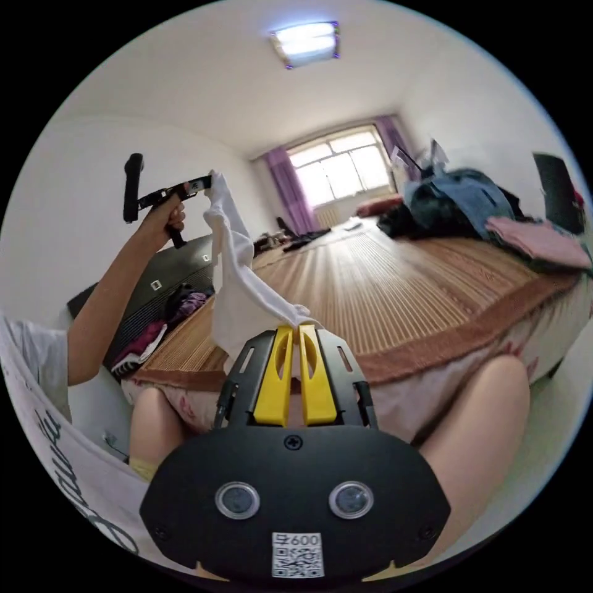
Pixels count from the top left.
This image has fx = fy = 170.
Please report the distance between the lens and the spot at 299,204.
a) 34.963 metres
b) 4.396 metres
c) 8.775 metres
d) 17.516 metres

b

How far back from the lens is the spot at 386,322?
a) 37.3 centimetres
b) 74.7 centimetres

a

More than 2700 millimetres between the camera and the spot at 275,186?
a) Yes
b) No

a

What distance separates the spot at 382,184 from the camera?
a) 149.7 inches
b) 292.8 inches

a

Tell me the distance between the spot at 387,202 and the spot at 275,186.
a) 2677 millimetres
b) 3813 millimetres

b

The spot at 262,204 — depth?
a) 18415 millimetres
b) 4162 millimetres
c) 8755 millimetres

b

